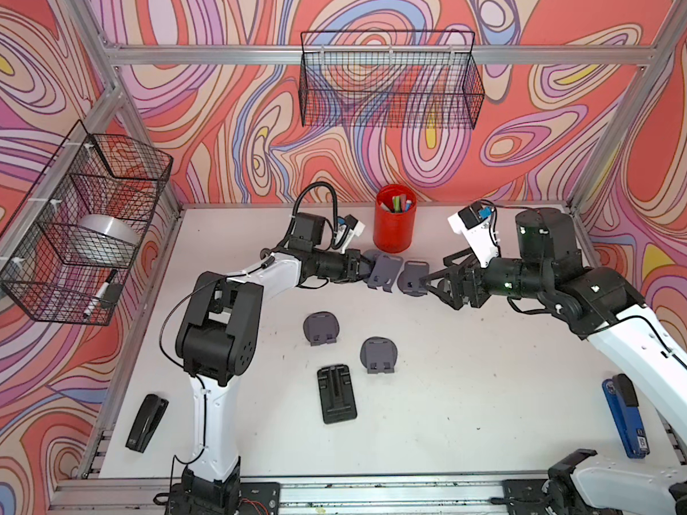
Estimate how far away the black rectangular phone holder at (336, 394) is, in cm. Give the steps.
Physical span ≈ 11.5 cm
Opposite edges: (333, 365), (339, 423)
Span in the image = sqrt((339 - 333)^2 + (423 - 365)^2) = 58 px
Focal length ≈ 420 px
Distance = focal length * physical span / span in the image = 420 * 11.5 / 58 = 83.3 cm
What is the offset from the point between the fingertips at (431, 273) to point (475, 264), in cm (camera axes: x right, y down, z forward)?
5.0, -1.8, -9.0
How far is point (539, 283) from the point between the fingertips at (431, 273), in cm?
18.4
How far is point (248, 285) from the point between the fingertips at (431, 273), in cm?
30.2
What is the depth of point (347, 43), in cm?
92.1
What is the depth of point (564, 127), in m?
1.085
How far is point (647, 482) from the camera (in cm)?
52.2
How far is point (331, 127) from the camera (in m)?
1.075
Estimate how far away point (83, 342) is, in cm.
85.8
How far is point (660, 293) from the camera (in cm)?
92.9
